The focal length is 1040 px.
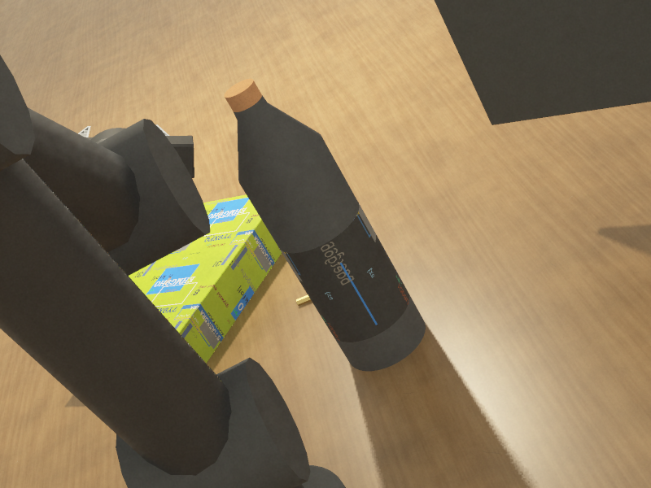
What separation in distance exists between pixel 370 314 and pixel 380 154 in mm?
476

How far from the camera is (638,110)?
1.205m

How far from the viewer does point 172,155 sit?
87.0 centimetres

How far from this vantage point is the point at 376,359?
103.0 centimetres

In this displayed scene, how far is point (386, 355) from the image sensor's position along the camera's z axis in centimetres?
102.6

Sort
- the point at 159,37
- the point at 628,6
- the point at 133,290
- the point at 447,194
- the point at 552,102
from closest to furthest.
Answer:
the point at 133,290 < the point at 628,6 < the point at 552,102 < the point at 447,194 < the point at 159,37

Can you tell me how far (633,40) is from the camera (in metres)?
0.952

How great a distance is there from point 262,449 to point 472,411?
231 mm

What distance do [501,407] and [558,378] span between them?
55 mm

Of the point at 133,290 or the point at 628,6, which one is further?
the point at 628,6

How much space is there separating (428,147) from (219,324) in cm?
37.8

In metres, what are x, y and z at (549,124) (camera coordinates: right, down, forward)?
(0.275, -0.147, 1.278)

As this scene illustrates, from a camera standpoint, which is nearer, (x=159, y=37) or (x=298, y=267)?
(x=298, y=267)

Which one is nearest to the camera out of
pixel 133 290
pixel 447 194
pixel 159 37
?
pixel 133 290

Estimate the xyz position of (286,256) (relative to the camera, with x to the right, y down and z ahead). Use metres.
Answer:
(-0.038, 0.012, 0.993)

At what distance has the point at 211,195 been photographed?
1.601m

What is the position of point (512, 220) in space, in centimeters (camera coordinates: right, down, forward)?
(20.5, -2.5, 114.2)

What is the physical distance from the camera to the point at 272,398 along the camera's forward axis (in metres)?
0.836

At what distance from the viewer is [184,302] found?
122.7cm

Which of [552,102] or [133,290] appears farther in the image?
[552,102]

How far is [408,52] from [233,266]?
0.605 metres

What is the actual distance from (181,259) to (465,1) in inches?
20.30

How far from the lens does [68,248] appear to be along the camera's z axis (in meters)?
0.630
